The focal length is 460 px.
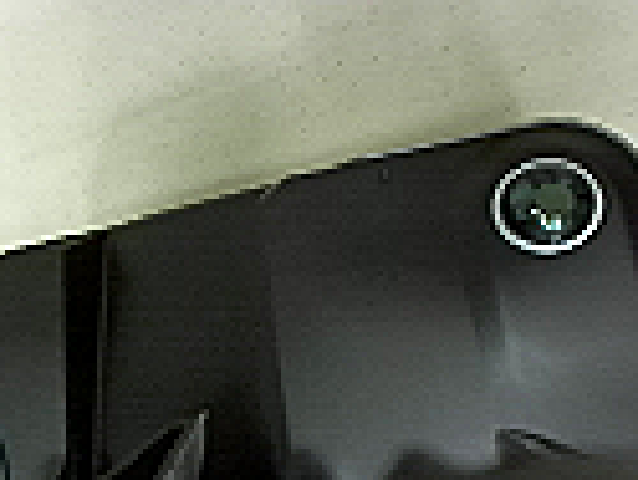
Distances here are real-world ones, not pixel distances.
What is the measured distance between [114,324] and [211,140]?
0.335 metres

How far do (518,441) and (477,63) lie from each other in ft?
1.480

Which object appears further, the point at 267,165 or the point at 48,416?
the point at 267,165

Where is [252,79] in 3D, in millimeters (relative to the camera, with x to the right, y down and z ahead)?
(-93, -225, 638)

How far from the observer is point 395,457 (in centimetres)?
27.6

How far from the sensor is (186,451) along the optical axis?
12.2 centimetres

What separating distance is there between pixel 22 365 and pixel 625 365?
17.13 inches

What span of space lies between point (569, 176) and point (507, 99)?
0.323 m

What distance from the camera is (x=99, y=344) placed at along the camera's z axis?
39.3cm

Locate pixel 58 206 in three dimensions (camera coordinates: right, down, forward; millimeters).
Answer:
(-429, -55, 730)

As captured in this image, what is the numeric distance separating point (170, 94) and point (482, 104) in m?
0.433

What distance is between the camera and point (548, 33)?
0.533 metres

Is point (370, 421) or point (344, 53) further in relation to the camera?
point (344, 53)

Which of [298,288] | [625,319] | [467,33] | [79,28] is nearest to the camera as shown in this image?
[625,319]

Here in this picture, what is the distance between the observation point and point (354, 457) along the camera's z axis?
281 millimetres

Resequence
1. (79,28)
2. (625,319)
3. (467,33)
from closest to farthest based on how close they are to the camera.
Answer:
1. (625,319)
2. (467,33)
3. (79,28)

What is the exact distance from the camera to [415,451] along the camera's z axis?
0.901 ft

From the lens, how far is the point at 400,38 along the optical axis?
22.90 inches

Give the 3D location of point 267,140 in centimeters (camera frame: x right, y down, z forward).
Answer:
(-7.0, -13.6, 62.6)

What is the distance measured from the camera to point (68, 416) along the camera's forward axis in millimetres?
359

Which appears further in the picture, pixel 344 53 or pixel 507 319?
pixel 344 53

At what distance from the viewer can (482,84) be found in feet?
1.805
